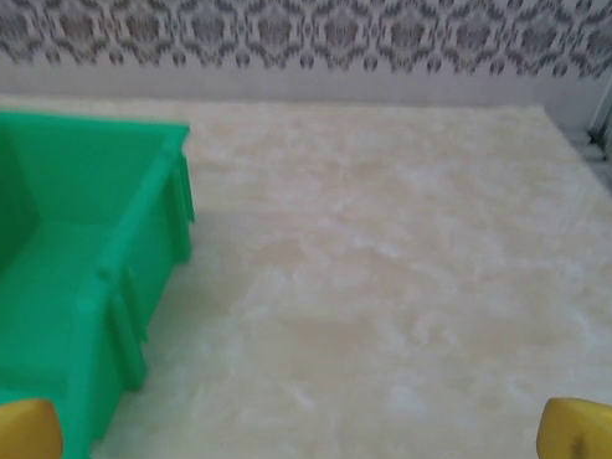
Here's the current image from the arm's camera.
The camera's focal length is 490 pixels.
can u tell if the green bin near column 137, row 297 is left or right of gripper
=> left
How far must the end effector move forward until its tips are level with the green bin near column 137, row 297 in mm? Leave out the unit.
=> 109
